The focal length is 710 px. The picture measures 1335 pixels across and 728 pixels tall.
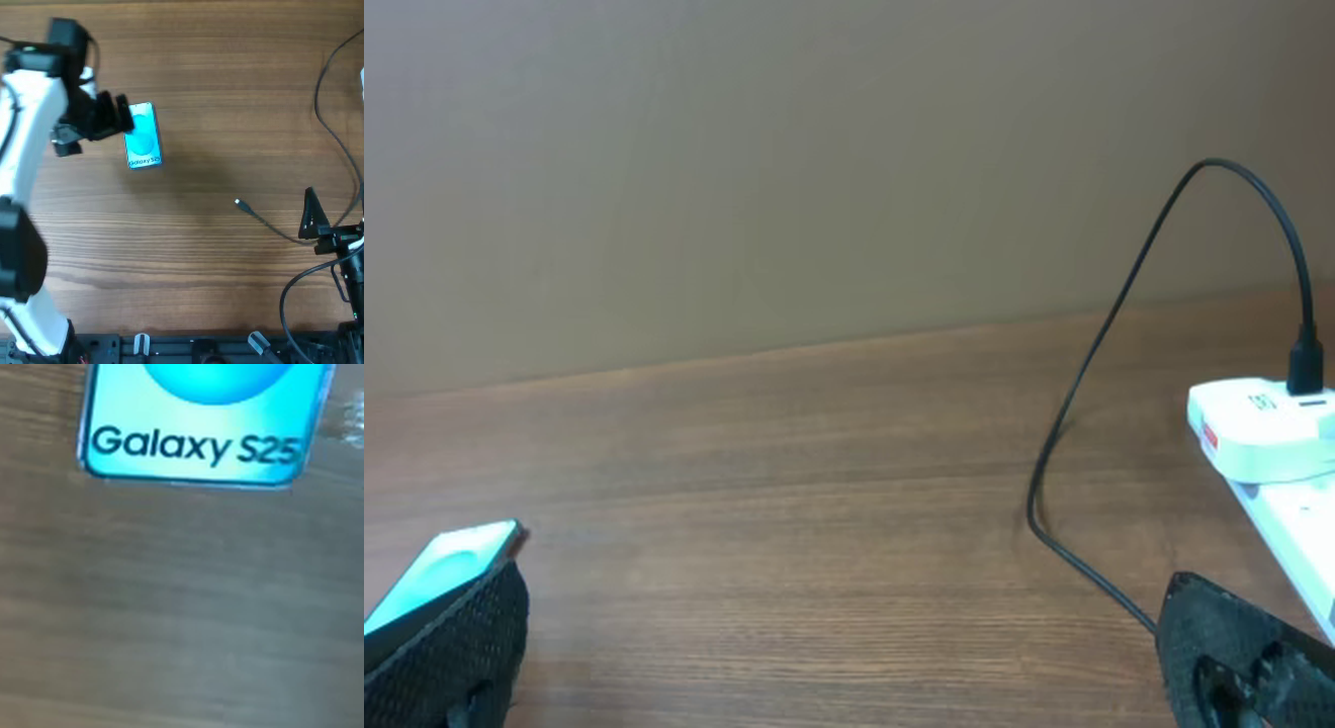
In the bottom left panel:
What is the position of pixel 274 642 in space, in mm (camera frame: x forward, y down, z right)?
(272, 35, 33)

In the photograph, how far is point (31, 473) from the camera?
0.21 metres

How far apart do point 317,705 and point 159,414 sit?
0.496 ft

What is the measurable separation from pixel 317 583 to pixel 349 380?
0.08 metres

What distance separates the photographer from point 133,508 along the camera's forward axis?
0.22m

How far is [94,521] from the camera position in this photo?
0.731 ft

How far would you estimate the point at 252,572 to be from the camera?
25.2 cm

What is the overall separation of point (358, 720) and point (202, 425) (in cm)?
16.1

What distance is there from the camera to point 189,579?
246 mm

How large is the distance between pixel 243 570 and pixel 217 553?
0.01 m

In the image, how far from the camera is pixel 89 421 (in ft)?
0.65

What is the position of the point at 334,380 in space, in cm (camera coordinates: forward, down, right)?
(22.1, -5.1, 4.6)

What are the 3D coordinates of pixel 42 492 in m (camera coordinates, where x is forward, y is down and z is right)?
(0.212, -0.016, -0.043)

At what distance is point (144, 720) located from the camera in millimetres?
276

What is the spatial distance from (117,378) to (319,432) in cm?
7.2

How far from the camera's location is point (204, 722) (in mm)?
285

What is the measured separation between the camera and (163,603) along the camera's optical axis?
0.25 meters
